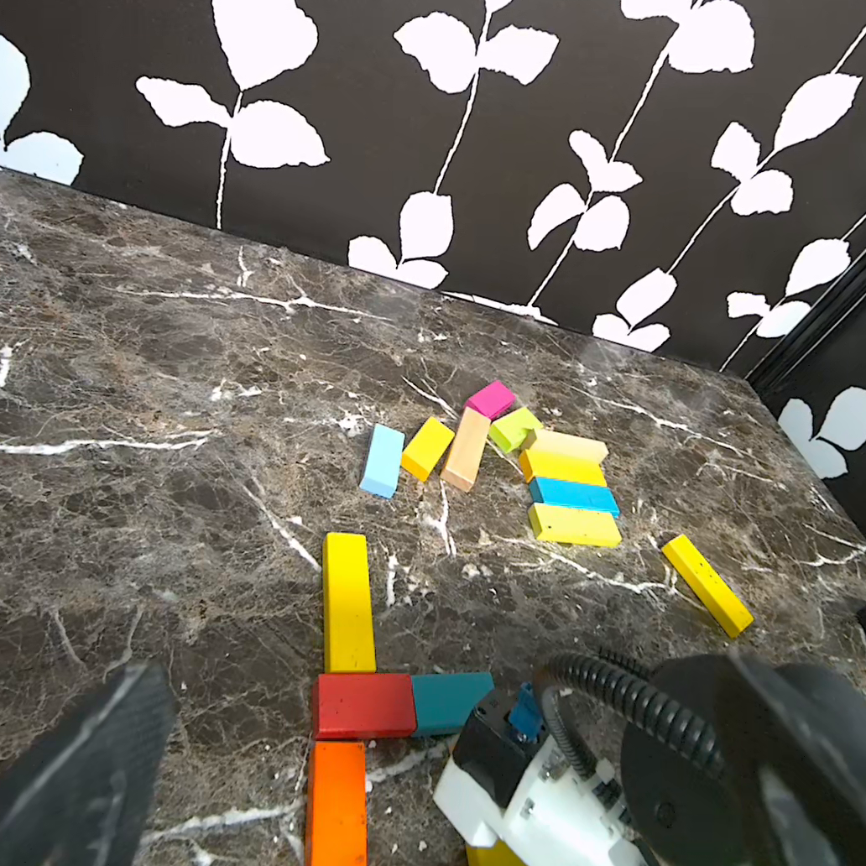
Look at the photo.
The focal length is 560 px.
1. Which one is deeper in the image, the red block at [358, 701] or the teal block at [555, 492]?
the teal block
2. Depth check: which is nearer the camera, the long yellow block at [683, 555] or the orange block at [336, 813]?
the orange block
